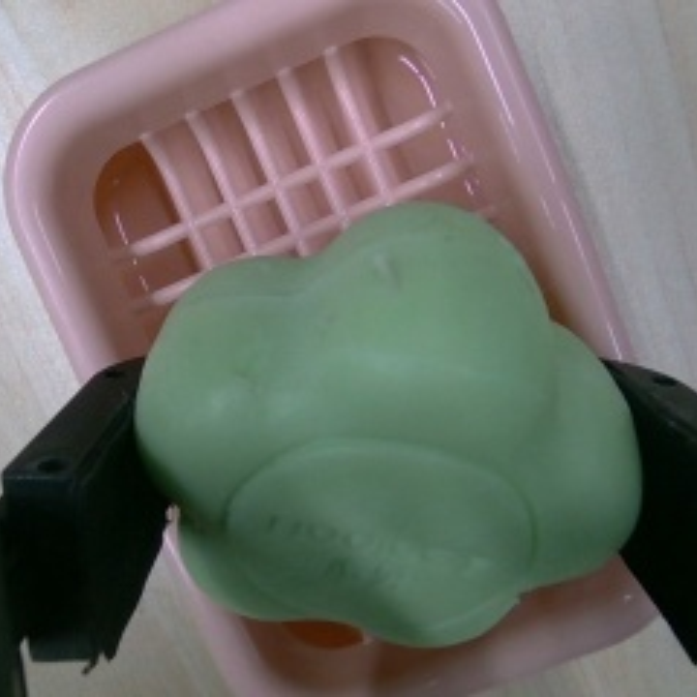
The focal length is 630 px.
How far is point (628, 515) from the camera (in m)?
0.075
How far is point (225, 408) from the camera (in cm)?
6.7
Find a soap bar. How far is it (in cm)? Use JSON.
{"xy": [387, 442], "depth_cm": 6.5}
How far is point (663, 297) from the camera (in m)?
0.130
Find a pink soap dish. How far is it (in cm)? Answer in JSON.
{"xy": [288, 114], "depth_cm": 11.5}
